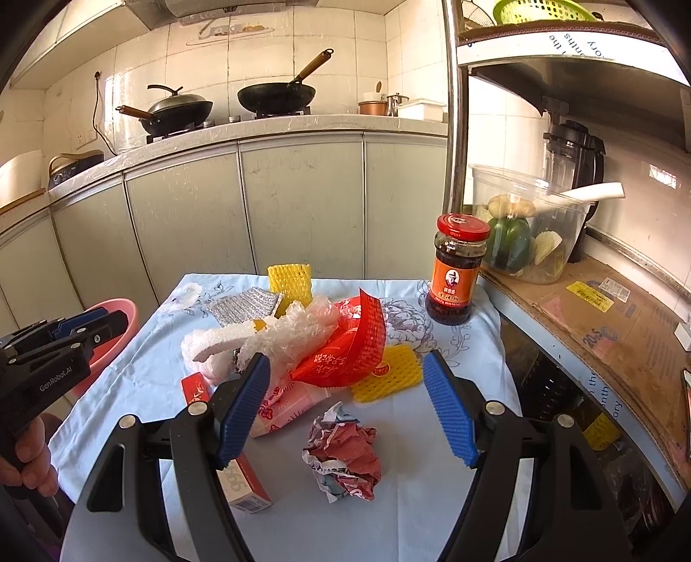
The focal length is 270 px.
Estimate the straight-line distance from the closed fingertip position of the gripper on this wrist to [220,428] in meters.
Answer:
0.075

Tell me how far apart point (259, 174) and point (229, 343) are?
655 millimetres

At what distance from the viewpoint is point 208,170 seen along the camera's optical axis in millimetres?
660

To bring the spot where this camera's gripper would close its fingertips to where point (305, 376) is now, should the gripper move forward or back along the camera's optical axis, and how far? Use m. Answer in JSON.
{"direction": "forward", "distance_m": 0.070}

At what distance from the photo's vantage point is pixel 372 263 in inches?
39.74

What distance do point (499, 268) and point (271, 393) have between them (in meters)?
0.370

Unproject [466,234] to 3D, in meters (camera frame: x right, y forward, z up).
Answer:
(0.131, 0.266, 0.055)

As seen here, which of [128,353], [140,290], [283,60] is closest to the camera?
[128,353]

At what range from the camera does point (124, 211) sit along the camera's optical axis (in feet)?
1.979

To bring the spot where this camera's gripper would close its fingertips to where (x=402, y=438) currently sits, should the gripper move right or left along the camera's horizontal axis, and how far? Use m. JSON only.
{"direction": "right", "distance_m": 0.049}

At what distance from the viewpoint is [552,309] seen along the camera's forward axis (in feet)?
0.944

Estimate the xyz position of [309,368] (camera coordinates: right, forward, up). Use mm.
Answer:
(-29, 200, -65)

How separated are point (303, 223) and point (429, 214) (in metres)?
0.490

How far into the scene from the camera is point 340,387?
0.260 meters

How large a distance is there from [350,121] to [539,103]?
0.553 m

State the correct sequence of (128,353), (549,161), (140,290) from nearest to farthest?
1. (128,353)
2. (549,161)
3. (140,290)

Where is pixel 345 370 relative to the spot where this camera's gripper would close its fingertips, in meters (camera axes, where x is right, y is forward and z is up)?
(-0.002, 0.087, -0.035)

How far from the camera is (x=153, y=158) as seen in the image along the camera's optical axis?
56.3 cm

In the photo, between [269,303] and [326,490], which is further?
[269,303]

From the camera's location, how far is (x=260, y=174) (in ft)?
2.369

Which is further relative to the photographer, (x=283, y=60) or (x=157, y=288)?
(x=283, y=60)

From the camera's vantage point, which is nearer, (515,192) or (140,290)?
(515,192)

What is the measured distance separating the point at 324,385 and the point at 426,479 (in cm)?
12.1

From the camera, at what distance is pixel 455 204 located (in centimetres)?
43.5

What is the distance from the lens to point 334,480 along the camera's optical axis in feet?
0.512

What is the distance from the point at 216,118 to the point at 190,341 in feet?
4.093

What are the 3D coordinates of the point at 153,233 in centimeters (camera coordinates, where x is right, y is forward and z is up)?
(-62.0, 67.8, 16.5)
